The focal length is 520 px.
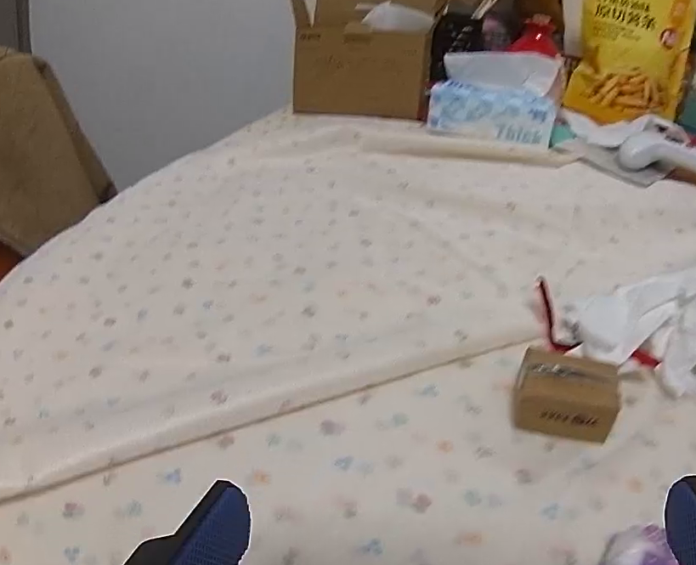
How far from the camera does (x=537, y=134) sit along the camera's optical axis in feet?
1.74

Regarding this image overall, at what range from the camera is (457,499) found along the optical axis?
197mm

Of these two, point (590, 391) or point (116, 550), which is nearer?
point (116, 550)

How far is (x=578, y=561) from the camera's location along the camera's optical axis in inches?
6.58

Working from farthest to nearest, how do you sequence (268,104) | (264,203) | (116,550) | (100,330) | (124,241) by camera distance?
(268,104) > (264,203) > (124,241) > (100,330) > (116,550)

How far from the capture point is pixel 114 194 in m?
0.62

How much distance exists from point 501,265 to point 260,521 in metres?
0.23

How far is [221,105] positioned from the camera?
1205mm

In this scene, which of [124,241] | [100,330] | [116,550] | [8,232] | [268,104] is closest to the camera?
[116,550]

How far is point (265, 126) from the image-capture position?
0.60 m

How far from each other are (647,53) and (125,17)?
4.012ft

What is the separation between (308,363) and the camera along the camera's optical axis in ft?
0.83

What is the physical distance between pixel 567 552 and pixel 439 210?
292 millimetres

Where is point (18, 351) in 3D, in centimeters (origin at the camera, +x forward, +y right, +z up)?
(26.9, -20.2, -3.4)

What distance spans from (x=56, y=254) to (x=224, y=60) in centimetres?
94.2

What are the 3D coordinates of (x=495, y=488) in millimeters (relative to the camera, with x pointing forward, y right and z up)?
(200, 60, -86)

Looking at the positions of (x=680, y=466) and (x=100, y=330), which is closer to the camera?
(x=680, y=466)

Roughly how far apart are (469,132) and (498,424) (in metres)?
0.40

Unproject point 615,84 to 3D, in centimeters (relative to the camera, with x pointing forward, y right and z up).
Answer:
(70.3, 40.1, 32.5)

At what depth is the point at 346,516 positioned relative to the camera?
0.19 metres

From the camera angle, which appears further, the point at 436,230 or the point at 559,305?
the point at 436,230

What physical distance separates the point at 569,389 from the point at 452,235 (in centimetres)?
18.5

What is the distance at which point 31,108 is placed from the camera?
0.47 meters
